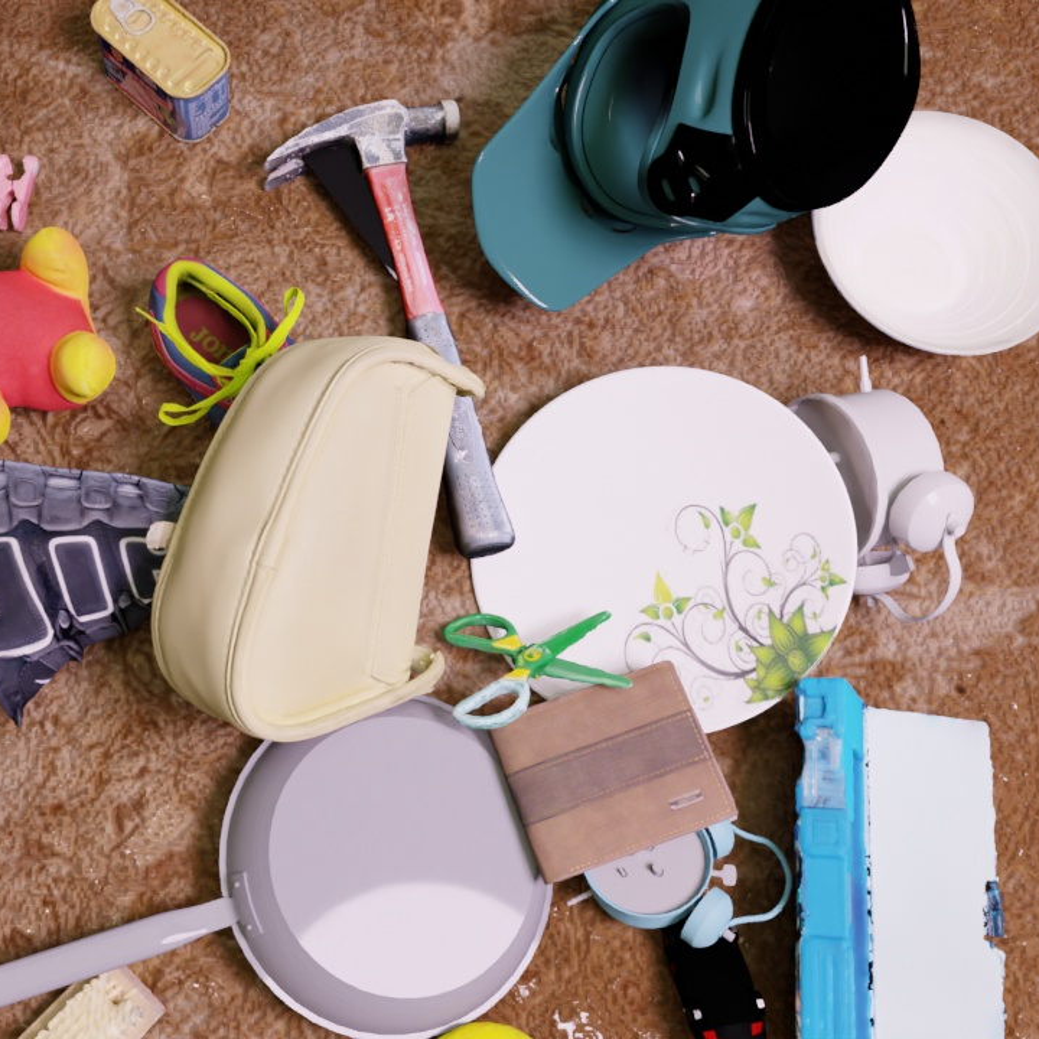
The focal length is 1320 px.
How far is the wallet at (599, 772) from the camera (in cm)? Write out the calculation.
Edges: (515, 806), (707, 738)
Real size ~ 11.7 cm
Size in pixels = sqrt((707 - 515)**2 + (806 - 738)**2) = 204 px
Distance from the camera = focal length * real size / size in pixels = 1320 * 11.7 / 204 = 75.7 cm
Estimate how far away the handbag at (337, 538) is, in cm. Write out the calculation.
Edges: (311, 339), (311, 738)
Real size ~ 22.6 cm
Size in pixels = 738 - 339 = 399 px
Distance from the camera = focal length * real size / size in pixels = 1320 * 22.6 / 399 = 74.8 cm
